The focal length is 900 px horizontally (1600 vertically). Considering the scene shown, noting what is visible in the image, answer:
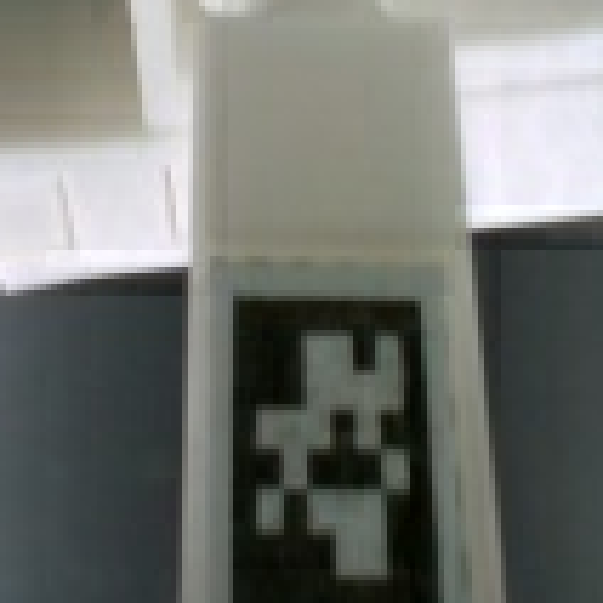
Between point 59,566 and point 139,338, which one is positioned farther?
point 59,566

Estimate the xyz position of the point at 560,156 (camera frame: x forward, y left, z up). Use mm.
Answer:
(170, -49, 15)

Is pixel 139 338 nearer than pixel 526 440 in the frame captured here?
Yes

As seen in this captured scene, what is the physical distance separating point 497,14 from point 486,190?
0.021 m

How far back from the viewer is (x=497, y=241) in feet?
0.740

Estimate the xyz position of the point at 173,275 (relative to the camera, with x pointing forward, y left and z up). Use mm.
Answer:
(226, 32, 4)

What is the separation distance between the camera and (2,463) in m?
0.257

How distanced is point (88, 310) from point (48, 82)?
0.064m

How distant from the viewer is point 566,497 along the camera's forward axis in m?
0.276

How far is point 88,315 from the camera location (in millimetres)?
231

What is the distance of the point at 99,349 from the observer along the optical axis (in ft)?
0.775

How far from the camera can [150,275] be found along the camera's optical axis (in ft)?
0.737

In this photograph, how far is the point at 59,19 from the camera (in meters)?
0.177

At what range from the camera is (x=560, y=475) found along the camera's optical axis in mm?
270

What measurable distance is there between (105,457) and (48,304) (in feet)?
0.128

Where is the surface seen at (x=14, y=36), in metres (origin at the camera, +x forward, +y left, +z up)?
(0.176, 0.057, 0.029)

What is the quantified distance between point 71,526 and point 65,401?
3.5cm

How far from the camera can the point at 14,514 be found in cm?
26.8

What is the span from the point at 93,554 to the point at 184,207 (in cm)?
12.8

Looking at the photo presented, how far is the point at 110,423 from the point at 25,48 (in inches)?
3.54
